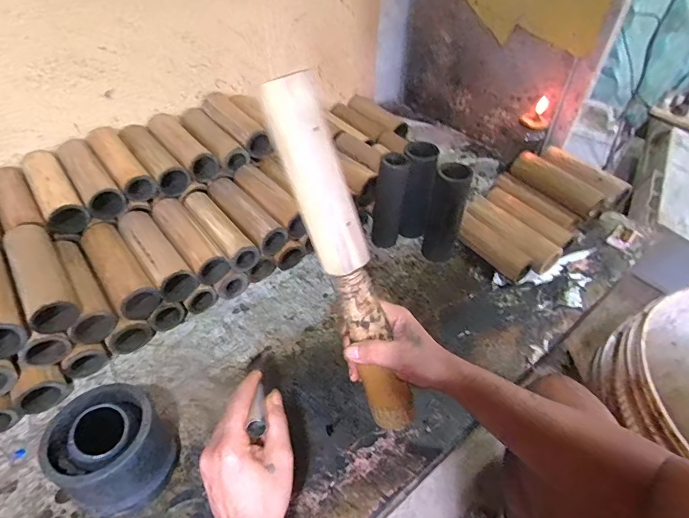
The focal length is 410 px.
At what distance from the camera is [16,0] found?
1.914ft

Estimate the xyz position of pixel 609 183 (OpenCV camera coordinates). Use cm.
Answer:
(48.8, -13.9, 75.3)

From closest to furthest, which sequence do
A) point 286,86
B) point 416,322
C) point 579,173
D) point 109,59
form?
point 286,86 < point 416,322 < point 109,59 < point 579,173

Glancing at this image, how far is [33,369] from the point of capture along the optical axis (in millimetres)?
515

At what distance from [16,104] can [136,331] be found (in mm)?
415

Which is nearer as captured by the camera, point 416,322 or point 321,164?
point 321,164

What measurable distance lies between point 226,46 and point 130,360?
1.995 feet

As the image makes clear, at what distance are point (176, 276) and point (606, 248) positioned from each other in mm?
760

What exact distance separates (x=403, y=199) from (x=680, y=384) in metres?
0.68

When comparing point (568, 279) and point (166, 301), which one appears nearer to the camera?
point (166, 301)

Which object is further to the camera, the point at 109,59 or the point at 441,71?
the point at 441,71

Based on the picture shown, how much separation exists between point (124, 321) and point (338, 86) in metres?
0.75

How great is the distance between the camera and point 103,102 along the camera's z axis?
2.364 feet

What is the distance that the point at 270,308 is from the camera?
2.158 feet

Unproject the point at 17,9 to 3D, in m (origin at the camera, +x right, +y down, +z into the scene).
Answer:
(-0.473, -0.360, 0.588)

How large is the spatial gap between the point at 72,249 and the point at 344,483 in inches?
20.31

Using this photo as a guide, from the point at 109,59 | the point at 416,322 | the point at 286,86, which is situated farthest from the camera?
the point at 109,59

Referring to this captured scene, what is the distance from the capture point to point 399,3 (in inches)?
39.47

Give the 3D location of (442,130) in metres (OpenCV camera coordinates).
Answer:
(0.259, -0.337, 1.077)

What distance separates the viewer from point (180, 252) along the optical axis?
2.048 feet

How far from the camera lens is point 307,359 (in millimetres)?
594

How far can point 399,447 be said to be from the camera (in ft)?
1.65

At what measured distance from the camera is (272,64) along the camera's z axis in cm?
87.6
